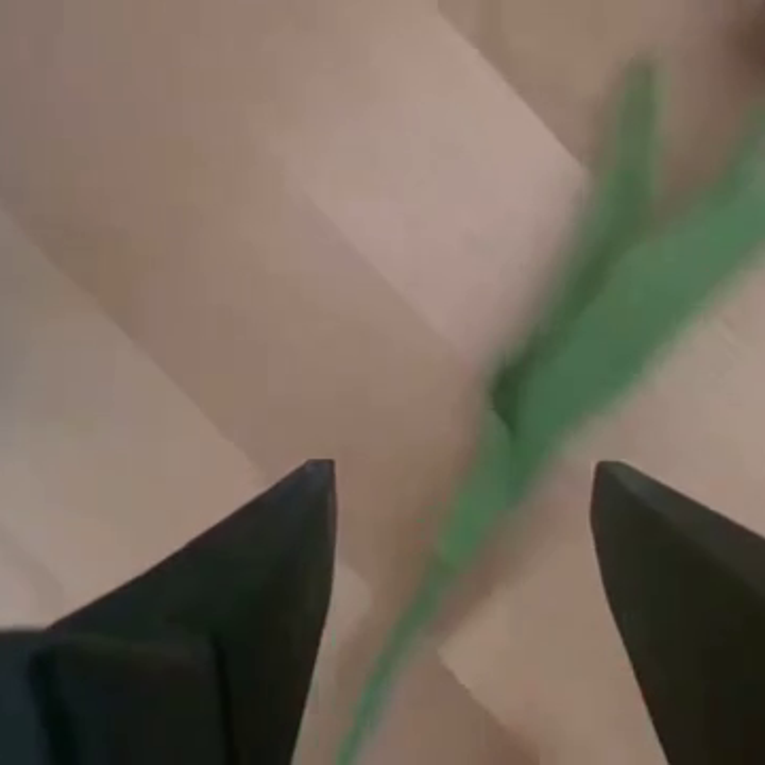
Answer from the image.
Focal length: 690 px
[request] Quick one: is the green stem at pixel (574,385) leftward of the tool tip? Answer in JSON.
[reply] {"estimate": false}
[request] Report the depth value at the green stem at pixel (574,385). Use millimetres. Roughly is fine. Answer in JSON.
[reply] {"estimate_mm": 139}
